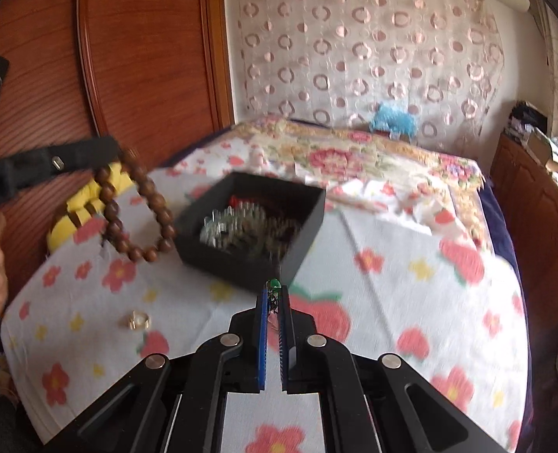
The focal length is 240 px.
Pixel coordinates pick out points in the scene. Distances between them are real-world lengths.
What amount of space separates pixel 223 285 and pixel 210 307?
0.029 m

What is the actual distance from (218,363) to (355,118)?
212.1 cm

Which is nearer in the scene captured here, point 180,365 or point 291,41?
point 180,365

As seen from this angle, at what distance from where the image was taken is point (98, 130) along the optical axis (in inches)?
25.78

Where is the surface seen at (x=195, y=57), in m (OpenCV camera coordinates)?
(-0.426, -0.886, 0.958)

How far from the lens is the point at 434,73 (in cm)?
126.8

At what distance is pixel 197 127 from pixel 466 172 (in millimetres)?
1454

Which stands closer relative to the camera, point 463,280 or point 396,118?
point 463,280

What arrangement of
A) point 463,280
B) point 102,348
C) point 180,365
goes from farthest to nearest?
point 463,280 → point 102,348 → point 180,365

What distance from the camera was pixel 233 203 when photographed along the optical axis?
1.015 feet

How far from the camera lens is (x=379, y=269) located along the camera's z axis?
0.801 ft

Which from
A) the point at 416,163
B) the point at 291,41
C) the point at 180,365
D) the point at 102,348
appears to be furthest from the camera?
the point at 291,41

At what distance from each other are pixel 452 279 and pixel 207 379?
0.921ft

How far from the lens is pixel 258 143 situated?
1.138 meters

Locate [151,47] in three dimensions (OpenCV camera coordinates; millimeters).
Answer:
(-543, -786, 710)

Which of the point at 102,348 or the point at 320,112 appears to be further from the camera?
the point at 320,112

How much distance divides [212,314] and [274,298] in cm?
12.5

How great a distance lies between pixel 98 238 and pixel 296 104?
80.43 inches

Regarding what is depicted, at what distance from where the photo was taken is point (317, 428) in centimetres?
13.0

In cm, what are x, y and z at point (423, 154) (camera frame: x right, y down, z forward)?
(78.4, -39.7, 108.3)

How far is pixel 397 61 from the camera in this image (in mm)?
1365

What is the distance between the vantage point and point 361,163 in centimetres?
103.9

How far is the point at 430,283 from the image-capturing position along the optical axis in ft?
0.732
